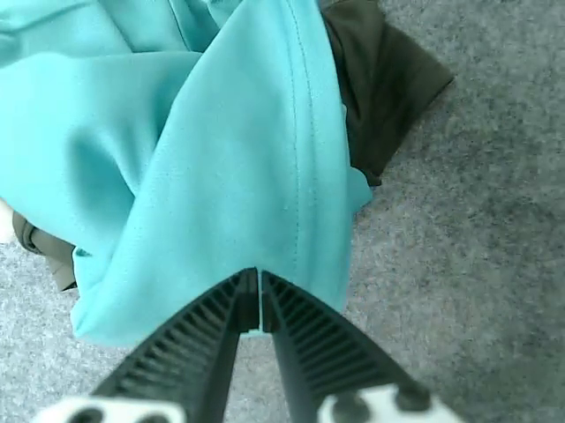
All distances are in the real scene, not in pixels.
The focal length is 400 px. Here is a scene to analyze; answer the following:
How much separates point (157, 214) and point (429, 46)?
8.03 inches

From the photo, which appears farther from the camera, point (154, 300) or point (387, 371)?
point (154, 300)

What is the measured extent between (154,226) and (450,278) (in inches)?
7.86

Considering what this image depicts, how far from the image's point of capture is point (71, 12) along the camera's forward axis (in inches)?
6.16

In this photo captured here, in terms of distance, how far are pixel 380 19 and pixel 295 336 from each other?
0.19 metres

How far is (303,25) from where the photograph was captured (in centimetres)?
15.4

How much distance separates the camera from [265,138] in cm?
14.0

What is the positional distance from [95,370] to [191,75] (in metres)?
0.24

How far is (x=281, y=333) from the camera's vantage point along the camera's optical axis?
99mm

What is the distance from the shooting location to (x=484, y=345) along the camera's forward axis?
25.5 centimetres

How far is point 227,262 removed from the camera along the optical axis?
128mm

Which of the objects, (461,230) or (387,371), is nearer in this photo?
(387,371)

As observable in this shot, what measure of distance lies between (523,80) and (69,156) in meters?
0.25

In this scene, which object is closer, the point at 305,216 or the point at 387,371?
the point at 387,371

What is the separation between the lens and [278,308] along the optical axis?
0.11 metres

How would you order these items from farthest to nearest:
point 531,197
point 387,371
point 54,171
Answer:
point 531,197
point 54,171
point 387,371

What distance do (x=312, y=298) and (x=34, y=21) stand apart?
5.86 inches

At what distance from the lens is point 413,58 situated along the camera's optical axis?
0.24 m

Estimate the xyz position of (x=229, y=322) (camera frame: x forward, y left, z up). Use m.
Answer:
(0.102, 0.013, -0.028)

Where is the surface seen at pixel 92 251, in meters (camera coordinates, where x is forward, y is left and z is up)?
(0.138, 0.065, -0.014)

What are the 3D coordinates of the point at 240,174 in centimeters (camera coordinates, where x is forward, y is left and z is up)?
(13.2, 1.3, 1.2)

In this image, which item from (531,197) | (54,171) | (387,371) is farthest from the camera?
(531,197)

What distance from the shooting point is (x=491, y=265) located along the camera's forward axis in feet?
0.82
